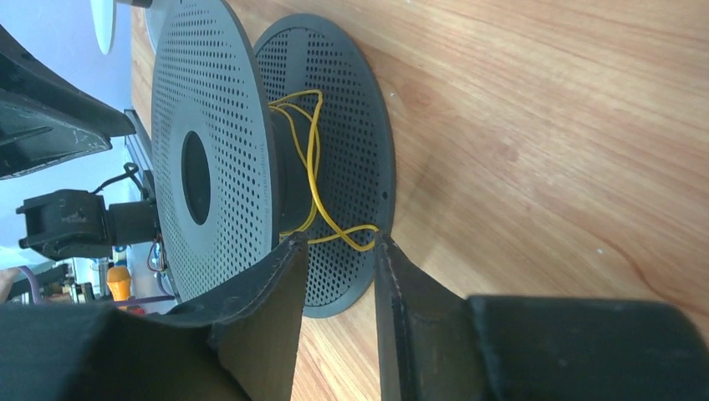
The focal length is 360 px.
- The surface at x=328, y=85 and the surface at x=619, y=126: which of them is farther from the lens?
(A) the surface at x=328, y=85
(B) the surface at x=619, y=126
- (A) the surface at x=328, y=85
- Identify the one closer to the camera: the surface at x=464, y=296 or the surface at x=170, y=251.
(A) the surface at x=170, y=251
(B) the surface at x=464, y=296
- (B) the surface at x=464, y=296
- the depth at the surface at x=458, y=180?
(A) 0.282 m
(B) 0.540 m
(C) 0.147 m
- (C) 0.147 m
- What is the depth value of the surface at x=268, y=38?
(A) 0.244 m
(B) 0.420 m
- (A) 0.244 m
- Is distance camera to the surface at x=293, y=121 smaller than 0.5 m?
(A) Yes
(B) No
- (A) Yes
